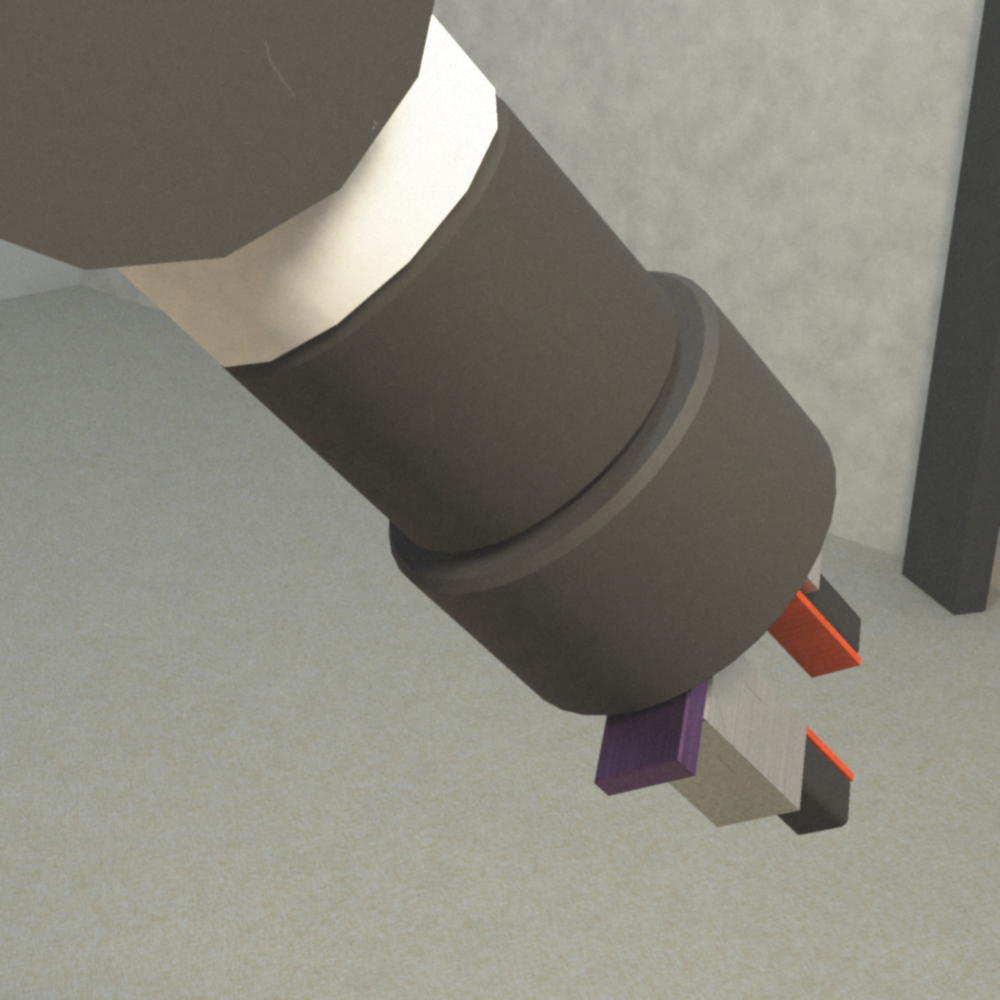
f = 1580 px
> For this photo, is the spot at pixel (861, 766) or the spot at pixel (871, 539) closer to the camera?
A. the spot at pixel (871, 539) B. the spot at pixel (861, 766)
B.
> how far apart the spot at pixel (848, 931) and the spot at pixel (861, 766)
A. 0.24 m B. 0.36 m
B.
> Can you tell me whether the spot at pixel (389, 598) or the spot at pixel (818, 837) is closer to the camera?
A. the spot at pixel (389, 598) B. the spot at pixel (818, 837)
B.
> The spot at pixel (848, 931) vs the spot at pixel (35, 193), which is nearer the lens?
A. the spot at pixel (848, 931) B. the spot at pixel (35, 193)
B.
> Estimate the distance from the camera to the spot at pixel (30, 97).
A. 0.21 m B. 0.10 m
A.
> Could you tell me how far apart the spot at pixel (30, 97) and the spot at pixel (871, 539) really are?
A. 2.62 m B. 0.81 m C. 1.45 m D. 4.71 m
A.
